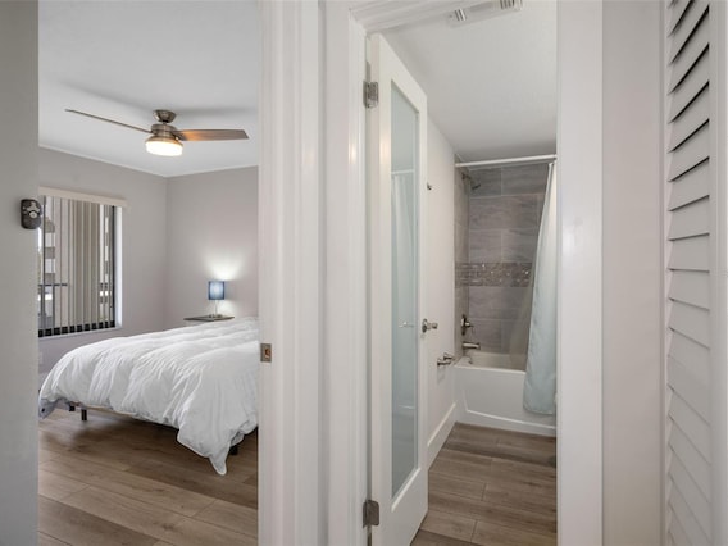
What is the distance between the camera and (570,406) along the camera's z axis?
106cm

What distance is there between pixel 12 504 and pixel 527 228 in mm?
4080

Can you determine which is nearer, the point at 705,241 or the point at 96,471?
the point at 705,241

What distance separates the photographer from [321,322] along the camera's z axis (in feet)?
4.48

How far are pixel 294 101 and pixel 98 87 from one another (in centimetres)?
255

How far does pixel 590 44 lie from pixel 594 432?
994 millimetres

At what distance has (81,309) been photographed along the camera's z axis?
469cm

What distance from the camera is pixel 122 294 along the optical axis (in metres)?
5.08

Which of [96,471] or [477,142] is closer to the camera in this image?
[96,471]

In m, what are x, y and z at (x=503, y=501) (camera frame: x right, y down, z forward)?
(0.76, 1.26, 2.24)

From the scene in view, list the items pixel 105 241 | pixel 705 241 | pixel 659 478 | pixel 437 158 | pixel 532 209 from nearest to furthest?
pixel 705 241 → pixel 659 478 → pixel 437 158 → pixel 532 209 → pixel 105 241

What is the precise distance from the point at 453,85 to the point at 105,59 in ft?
7.10

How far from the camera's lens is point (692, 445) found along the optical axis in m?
0.81

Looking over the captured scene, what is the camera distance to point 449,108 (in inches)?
110

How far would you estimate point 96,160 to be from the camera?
4803 millimetres

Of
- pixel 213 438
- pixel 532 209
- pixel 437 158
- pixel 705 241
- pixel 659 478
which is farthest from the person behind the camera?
pixel 532 209

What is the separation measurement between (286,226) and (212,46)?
5.84 ft

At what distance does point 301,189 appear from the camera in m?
1.23

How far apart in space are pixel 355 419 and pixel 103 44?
255 centimetres

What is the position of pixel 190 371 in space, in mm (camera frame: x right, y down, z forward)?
(-1153, 650, 2661)

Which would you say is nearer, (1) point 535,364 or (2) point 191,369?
(2) point 191,369

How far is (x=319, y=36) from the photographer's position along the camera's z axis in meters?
1.36

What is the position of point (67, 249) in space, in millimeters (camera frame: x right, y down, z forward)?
(-3382, -271, 4547)
